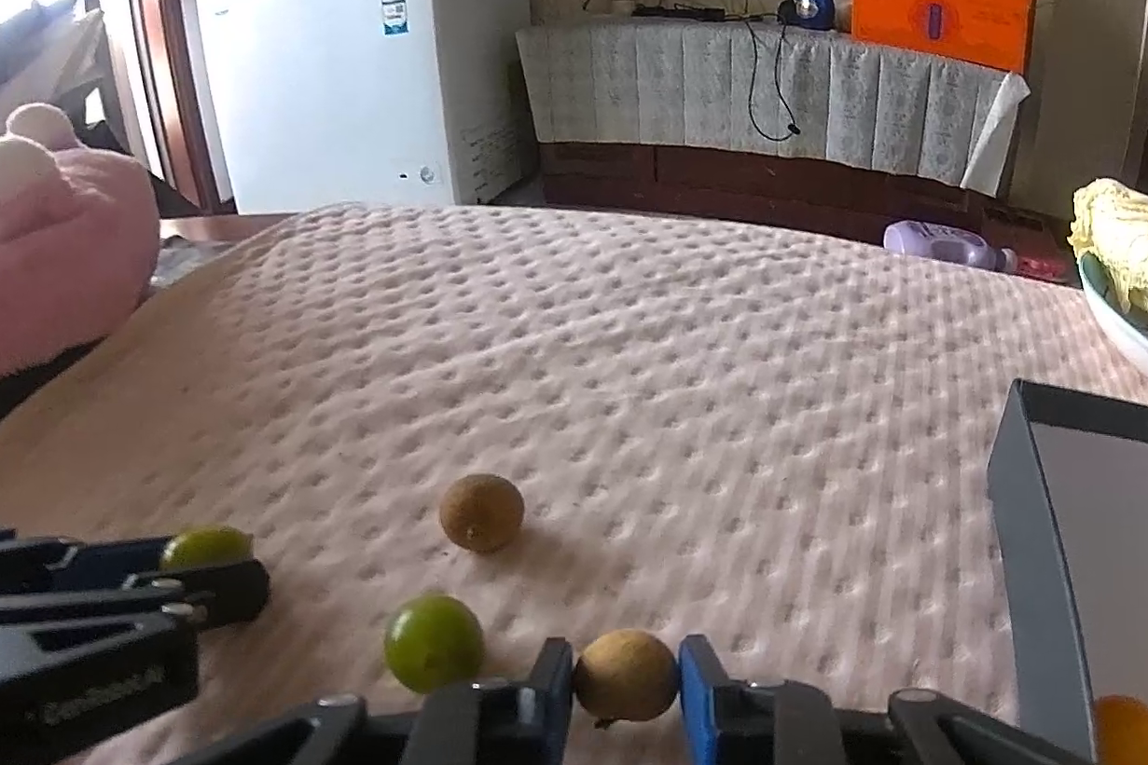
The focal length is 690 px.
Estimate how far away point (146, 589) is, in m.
0.138
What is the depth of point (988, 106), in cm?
119.3
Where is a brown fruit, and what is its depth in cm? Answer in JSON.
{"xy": [625, 676], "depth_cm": 12.8}
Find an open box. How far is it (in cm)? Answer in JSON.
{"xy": [1049, 582], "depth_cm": 15.5}
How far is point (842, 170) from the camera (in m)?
1.435
